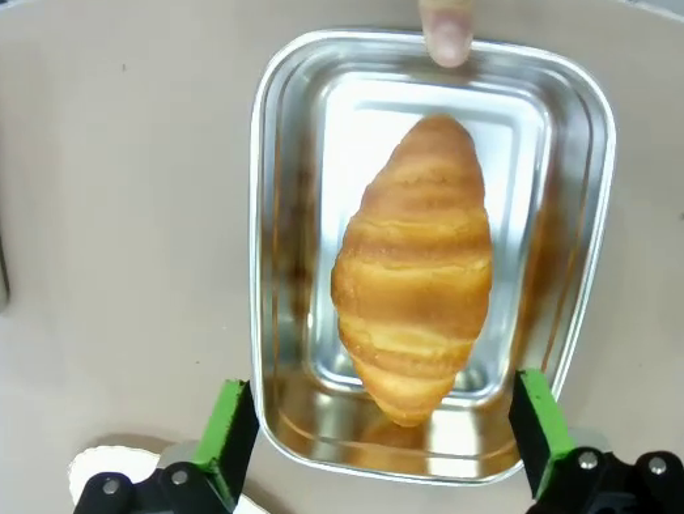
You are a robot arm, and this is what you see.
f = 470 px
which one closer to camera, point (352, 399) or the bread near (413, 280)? I'd say the bread near (413, 280).
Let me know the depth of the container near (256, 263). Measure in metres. Somewhere near 0.176 metres.
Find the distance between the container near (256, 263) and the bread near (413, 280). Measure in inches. Best guess: 2.4 inches.
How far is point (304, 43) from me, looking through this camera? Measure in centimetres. The camera is 14.9 centimetres from point (304, 43).
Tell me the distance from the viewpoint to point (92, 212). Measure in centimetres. 24.6 centimetres from the camera.
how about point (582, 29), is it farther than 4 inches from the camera yes
